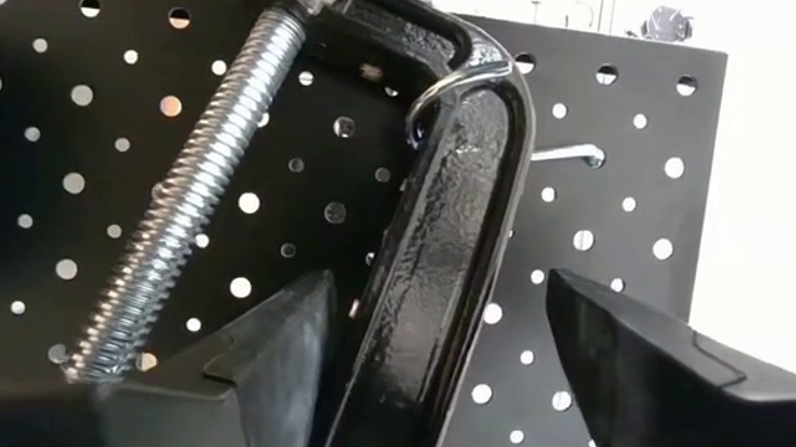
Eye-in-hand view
To drag the silver screw @ (186, 216) away from the black C-clamp @ (458, 216), should I pull it rightward in the picture? no
For someone standing opposite the camera and facing it, is the silver screw @ (186, 216) to their right or left of the silver hook @ (437, 88)? right
